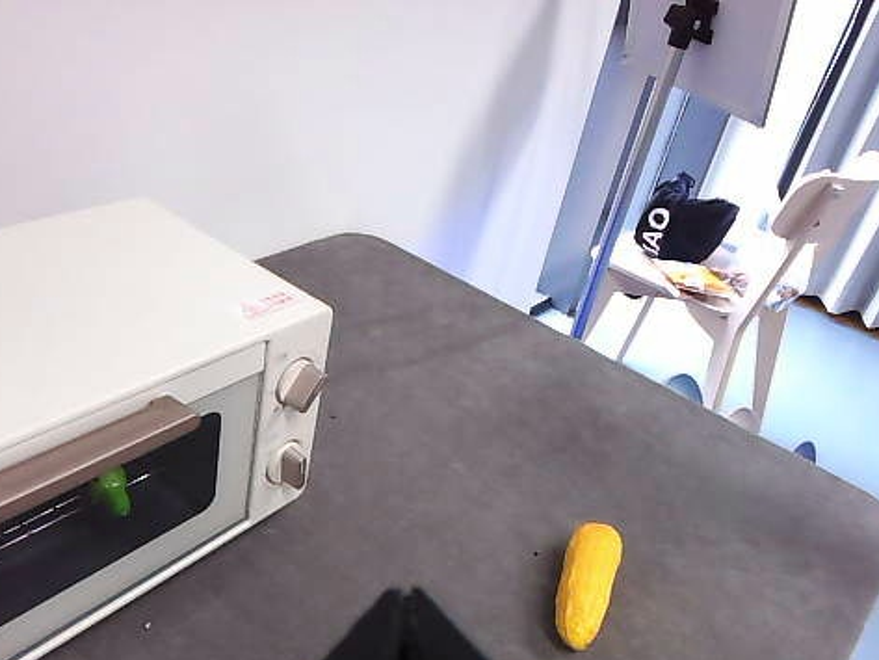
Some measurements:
(1) Looking at the yellow elongated toy, how wide is it? Answer in a sentence.
Solution: The real width of the yellow elongated toy is roughly 43 millimetres.
(2) what is distance of the yellow elongated toy to the camera
Answer in a sentence.
Solution: The yellow elongated toy lies at roughly 665 millimetres from the camera.
(3) Give me the range from the camera to the oven. Answer in a sentence.
Solution: The picture puts the oven at a depth of 436 millimetres.
(4) Can you estimate how far the yellow elongated toy at (590, 584) is from the oven at (38, 447)? Answer in a sentence.
Solution: The segment joining the oven and the yellow elongated toy has a length of 420 millimetres.
